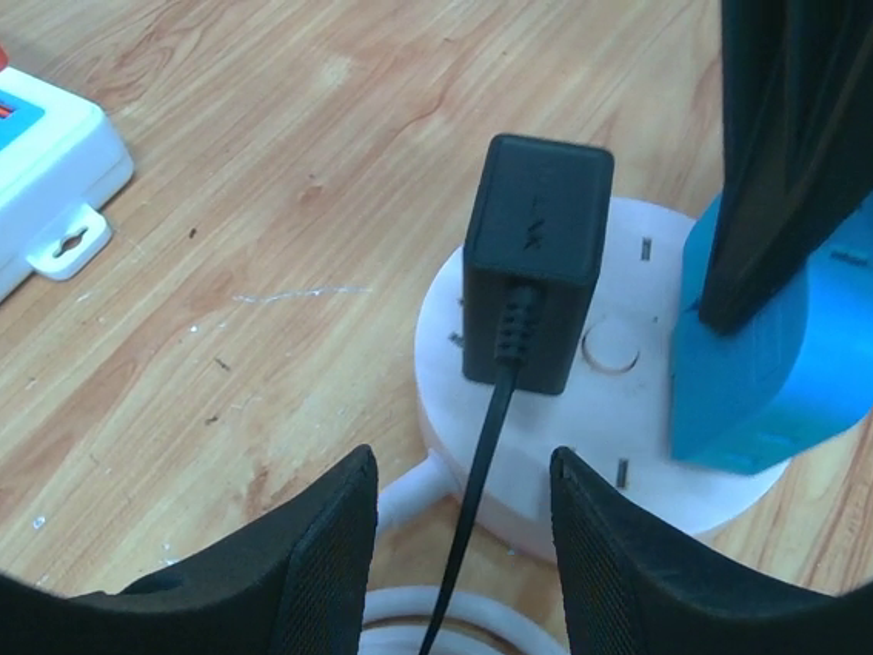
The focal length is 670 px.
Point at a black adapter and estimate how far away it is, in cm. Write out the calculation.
Position in the image: (536, 235)
Opposite edges: (464, 254), (598, 275)
Apparent span = √((598 − 464)² + (275 − 254)²) = 136 px
Real span ≈ 2.5 cm
Depth = focal length × real span / apparent span = 670 × 2.5 / 136 = 12.3 cm
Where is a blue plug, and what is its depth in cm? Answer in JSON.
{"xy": [776, 384], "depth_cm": 11.1}
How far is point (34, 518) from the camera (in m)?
0.180
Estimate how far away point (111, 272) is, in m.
0.219
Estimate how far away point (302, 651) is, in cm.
8.5
